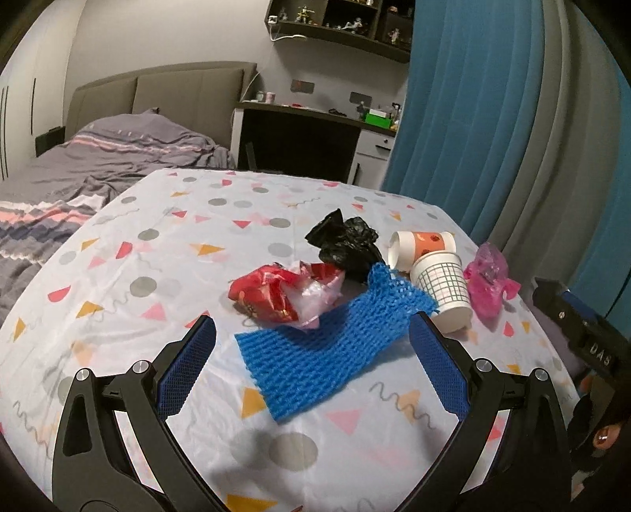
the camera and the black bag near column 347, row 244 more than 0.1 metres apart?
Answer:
yep
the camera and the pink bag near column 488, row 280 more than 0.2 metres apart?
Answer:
yep
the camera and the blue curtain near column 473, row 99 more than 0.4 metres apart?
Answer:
yep
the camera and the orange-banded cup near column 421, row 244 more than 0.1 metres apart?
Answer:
yep
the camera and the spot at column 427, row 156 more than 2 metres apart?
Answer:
nope
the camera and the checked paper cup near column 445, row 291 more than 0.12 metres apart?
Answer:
yep
